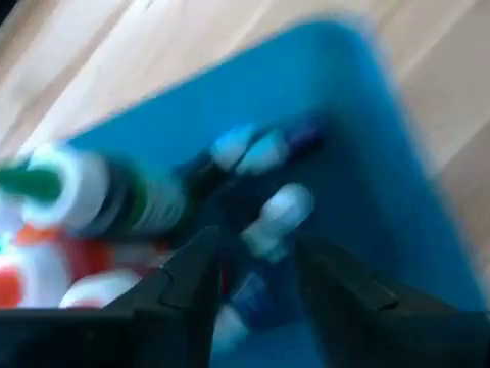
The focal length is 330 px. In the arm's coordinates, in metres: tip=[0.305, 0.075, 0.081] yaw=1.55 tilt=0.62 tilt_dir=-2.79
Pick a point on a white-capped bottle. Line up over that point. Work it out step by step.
White-capped bottle: pixel (250, 291)
Spot straight below the gripper: (285, 250)
Gap right in the picture ≈ -0.020 m
Gap up in the picture ≈ -0.021 m
Picture right, in the arm's axes = (cos(yaw), sin(yaw)) = (cos(1.55), sin(1.55)) = (0.021, 1.000)
Picture up, in the arm's axes = (-sin(yaw), cos(yaw)) = (-1.000, 0.021)
Move = gap right × picture right + gap up × picture up = -0.020 × (0.021, 1.000) + (-0.021) × (-1.000, 0.021) = (0.021, -0.020) m
New position = tip + move = (0.305, 0.075) + (0.021, -0.020) = (0.326, 0.055) m
Distance to move = √(0.021² + (-0.020)²) = 0.029 m
Lined up before the move (within 0.02 m)? 0.029 ≥ 0.02, so no
